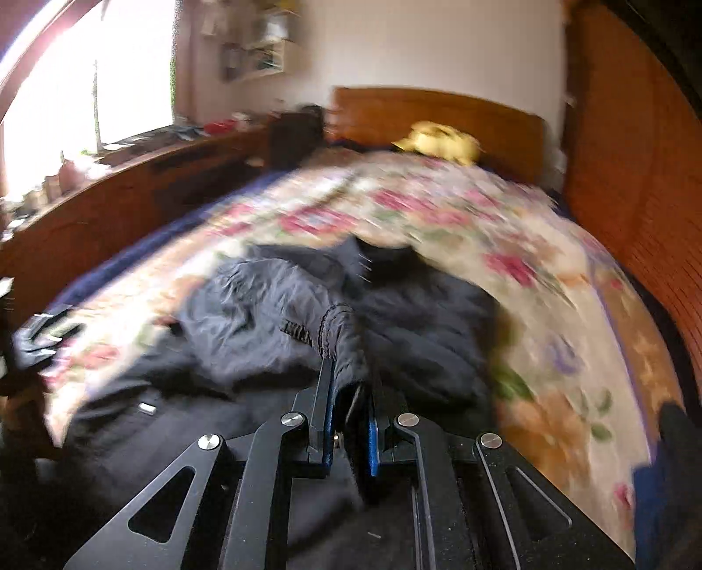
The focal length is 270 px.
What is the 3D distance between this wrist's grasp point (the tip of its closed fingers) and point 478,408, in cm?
20.0

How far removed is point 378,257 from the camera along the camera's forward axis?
457mm

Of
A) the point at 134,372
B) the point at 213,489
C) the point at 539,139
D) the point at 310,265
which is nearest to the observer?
the point at 213,489

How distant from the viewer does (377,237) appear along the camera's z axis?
0.658 meters

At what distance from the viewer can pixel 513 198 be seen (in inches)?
40.34

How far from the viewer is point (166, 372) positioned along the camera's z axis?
0.851 ft

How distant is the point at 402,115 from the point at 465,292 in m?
1.496

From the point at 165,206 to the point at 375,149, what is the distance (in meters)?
1.190

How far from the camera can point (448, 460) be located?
0.194 feet

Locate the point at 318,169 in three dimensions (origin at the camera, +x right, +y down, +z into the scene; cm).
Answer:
(-16.4, -63.4, 123.4)

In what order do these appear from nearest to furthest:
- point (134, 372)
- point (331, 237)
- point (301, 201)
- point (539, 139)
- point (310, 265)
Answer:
point (134, 372), point (310, 265), point (331, 237), point (301, 201), point (539, 139)

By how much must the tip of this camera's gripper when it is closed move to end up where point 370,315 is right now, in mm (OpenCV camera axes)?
(25, -13, 254)

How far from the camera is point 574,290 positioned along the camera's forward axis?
1.574ft

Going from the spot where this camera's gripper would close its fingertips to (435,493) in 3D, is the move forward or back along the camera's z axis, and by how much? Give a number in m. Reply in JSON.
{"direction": "back", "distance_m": 0.080}

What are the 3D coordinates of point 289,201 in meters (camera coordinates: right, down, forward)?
(-0.210, -0.329, 0.872)

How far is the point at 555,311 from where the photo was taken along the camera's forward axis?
423mm

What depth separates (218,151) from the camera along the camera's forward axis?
1.246 meters

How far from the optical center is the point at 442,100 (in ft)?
4.196

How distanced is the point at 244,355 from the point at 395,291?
258mm

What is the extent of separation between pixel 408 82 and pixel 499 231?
130.7cm

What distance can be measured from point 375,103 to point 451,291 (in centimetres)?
156.5

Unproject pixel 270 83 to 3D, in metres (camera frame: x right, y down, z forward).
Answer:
(-0.604, -1.605, 1.503)

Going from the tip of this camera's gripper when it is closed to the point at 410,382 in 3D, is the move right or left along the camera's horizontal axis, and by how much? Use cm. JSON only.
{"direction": "right", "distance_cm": 6.3}

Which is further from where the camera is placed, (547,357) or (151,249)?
(151,249)

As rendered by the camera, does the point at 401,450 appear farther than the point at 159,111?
No

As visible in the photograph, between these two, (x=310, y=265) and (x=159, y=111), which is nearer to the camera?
(x=310, y=265)

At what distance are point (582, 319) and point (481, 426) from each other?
391mm
